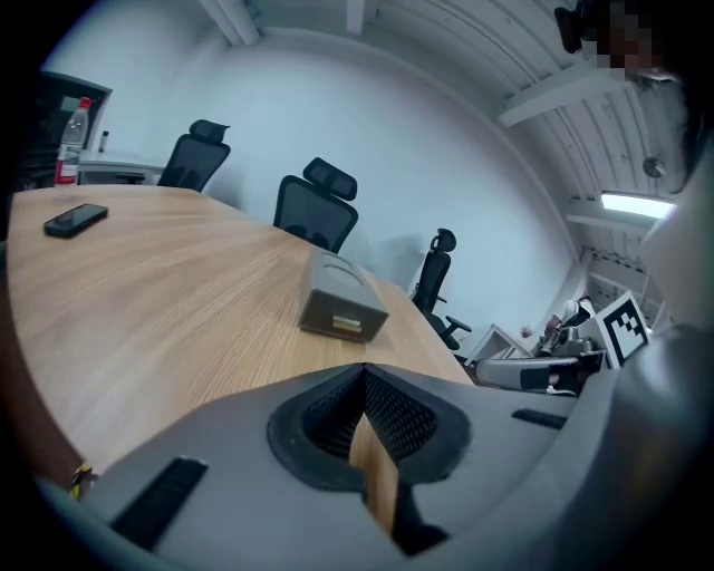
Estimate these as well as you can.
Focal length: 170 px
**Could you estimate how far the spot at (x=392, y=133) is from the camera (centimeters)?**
About 119.1 cm

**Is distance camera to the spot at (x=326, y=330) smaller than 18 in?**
Yes

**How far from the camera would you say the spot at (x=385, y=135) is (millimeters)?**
About 1197 mm

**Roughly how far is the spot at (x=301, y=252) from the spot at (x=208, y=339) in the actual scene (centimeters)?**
About 44.9 cm

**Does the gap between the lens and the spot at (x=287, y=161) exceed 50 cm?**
Yes

